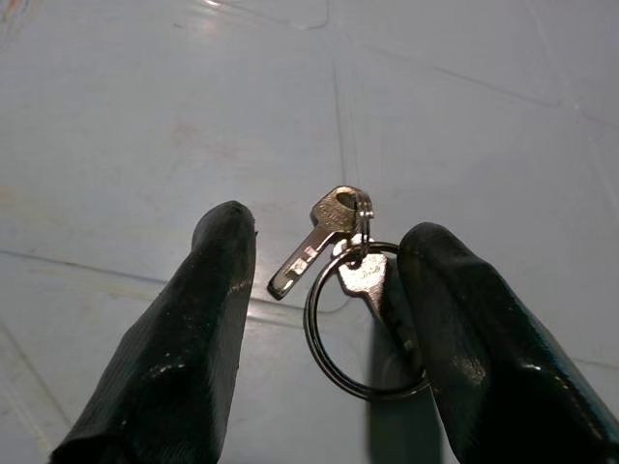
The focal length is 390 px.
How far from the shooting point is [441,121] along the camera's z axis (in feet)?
0.501

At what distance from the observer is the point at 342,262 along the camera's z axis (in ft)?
0.366

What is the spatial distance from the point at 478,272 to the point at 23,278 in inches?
3.93

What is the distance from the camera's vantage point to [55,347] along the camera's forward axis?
0.086 m

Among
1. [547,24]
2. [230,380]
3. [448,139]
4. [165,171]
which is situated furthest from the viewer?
[547,24]

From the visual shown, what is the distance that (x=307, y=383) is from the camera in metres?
0.095

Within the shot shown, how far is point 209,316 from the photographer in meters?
0.063

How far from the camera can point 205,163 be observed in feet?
0.386

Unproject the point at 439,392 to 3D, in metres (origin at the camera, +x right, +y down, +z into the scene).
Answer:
(0.028, 0.035, 0.082)

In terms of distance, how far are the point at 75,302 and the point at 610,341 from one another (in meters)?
0.153

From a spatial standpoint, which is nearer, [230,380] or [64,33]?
[230,380]

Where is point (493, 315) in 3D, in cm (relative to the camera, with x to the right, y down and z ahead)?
(3.0, 1.4, 6.3)

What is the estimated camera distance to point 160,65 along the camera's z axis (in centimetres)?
13.0

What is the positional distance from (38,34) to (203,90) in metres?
0.054

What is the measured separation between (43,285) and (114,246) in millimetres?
18

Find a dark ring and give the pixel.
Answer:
(323, 363)

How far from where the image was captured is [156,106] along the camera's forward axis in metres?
0.122
